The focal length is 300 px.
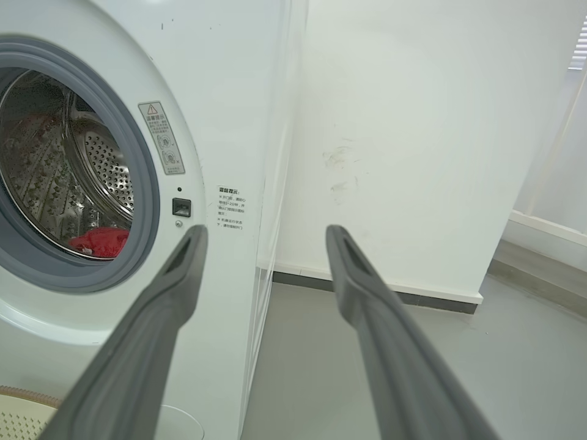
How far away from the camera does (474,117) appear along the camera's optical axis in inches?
33.63

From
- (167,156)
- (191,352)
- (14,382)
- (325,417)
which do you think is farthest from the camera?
(325,417)

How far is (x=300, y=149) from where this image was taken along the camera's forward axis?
36.14 inches

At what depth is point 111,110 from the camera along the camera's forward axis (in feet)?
1.038

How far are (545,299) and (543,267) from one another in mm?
223

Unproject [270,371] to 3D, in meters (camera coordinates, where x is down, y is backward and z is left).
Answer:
(0.373, -0.742, 0.057)

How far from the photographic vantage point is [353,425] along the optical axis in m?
0.648

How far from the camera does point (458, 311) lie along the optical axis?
1082mm

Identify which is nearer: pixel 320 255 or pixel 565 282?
pixel 320 255

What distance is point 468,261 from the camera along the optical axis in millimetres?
1004

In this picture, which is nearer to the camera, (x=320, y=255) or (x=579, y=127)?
(x=320, y=255)

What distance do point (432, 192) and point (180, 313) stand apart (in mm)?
966

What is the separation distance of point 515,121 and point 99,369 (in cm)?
105.9

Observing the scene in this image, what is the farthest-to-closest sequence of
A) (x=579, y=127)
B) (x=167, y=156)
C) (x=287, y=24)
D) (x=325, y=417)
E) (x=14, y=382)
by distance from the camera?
(x=579, y=127)
(x=325, y=417)
(x=14, y=382)
(x=167, y=156)
(x=287, y=24)

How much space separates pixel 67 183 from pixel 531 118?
1.224 metres

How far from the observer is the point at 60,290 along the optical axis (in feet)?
1.380

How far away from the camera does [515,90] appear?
82.4 centimetres

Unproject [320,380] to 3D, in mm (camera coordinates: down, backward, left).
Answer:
(390, -742, -65)

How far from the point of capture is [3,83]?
375mm

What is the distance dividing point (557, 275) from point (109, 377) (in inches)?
68.22

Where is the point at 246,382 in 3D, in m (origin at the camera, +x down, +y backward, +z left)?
(0.270, -0.496, 0.078)

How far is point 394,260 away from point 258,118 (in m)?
0.843

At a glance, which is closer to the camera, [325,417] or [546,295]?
[325,417]
